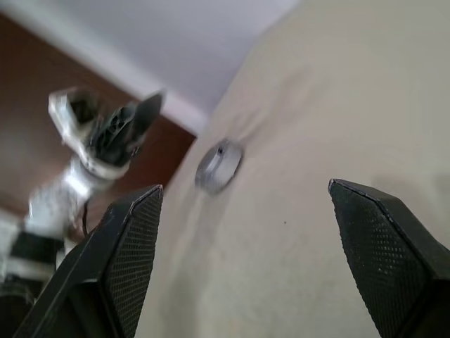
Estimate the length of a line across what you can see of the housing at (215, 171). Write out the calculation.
Actual span: about 9.3 cm
Edges: (204, 190), (234, 141)
Span in the image = sqrt((234 - 204)^2 + (190 - 141)^2) = 57 px
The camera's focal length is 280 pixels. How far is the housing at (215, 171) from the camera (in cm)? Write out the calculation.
Distance from the camera = focal length * actual span / span in the image = 280 * 9.3 / 57 = 45.7 cm
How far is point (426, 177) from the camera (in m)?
0.172
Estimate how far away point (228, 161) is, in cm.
43.5
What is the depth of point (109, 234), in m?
0.066
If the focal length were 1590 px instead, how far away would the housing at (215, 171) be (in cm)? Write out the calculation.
Distance from the camera = focal length * actual span / span in the image = 1590 * 9.3 / 57 = 259.4 cm
